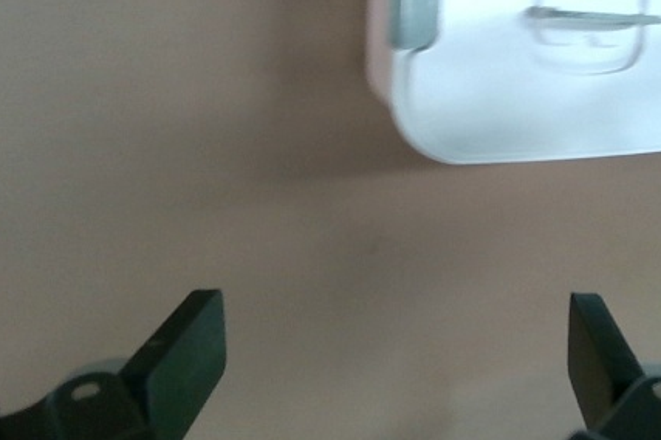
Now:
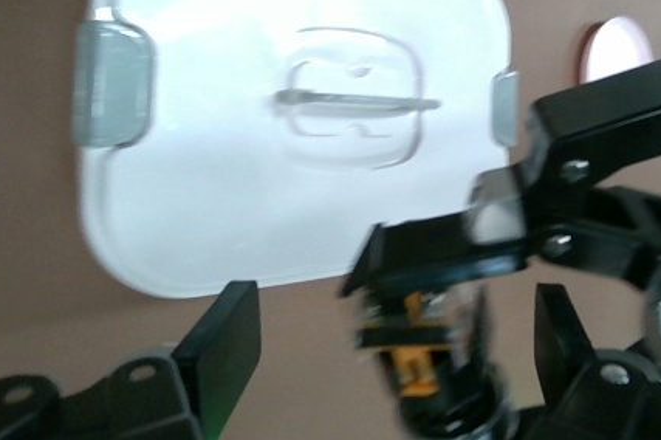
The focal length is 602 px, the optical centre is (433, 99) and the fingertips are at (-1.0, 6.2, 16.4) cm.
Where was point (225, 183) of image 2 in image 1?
[489, 80]
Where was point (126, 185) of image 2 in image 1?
[422, 79]
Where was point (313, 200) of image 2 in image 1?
[552, 97]
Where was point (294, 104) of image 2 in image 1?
[541, 19]
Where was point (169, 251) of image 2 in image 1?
[451, 130]
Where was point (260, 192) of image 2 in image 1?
[514, 89]
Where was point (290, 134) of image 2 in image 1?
[535, 43]
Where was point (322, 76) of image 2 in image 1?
out of view
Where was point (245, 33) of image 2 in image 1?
out of view
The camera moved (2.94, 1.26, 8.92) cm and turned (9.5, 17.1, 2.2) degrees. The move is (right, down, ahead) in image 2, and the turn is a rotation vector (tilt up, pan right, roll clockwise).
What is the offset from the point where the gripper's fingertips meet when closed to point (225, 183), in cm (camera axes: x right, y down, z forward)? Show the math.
In image 1: (489, 80)
Lens distortion: small
Corrected for the turn = (489, 80) rotated by (-9.5, -17.1, -2.2) degrees = (308, 183)
Disparity in x = 308 − 225 = 83 px
Pixels from centre = 308 − 433 = -125 px
Depth = (focal length × move right − pixels from centre × move ahead) ÷ disparity = (602 × 2.94 − (-125) × 8.92) ÷ 83 = (1769.88 − (-1115)) ÷ 83 = 2884.88 ÷ 83 = 34.8 cm
Right of the camera = (x − centre x) × depth ÷ focal length = (225 − 433) × 34.8 ÷ 602 = -12.0 cm
Down from the camera = (y − centre y) × depth ÷ focal length = (183 − 99) × 34.8 ÷ 602 = 4.9 cm
Offset = (right, down, depth) − fingertips = (-12.0, 4.9, 34.8) − (-1.0, 6.2, 16.4) = (-11.0, -1.3, 18.4) cm
Is that point where the fingertips would close? no
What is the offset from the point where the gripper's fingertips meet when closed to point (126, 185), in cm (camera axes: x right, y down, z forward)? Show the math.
In image 1: (422, 79)
Lens distortion: small
Corrected for the turn = (422, 79) rotated by (-9.5, -17.1, -2.2) degrees = (236, 186)
Disparity in x = 236 − 126 = 110 px
Pixels from centre = 236 − 433 = -197 px
Depth = (focal length × move right − pixels from centre × move ahead) ÷ disparity = (602 × 2.94 − (-197) × 8.92) ÷ 110 = (1769.88 − (-1757.24)) ÷ 110 = 3527.12 ÷ 110 = 32.1 cm
Right of the camera = (x − centre x) × depth ÷ focal length = (126 − 433) × 32.1 ÷ 602 = -16.4 cm
Down from the camera = (y − centre y) × depth ÷ focal length = (185 − 99) × 32.1 ÷ 602 = 4.6 cm
Offset = (right, down, depth) − fingertips = (-16.4, 4.6, 32.1) − (-1.0, 6.2, 16.4) = (-15.4, -1.6, 15.7) cm
Is that point where the fingertips would close? no
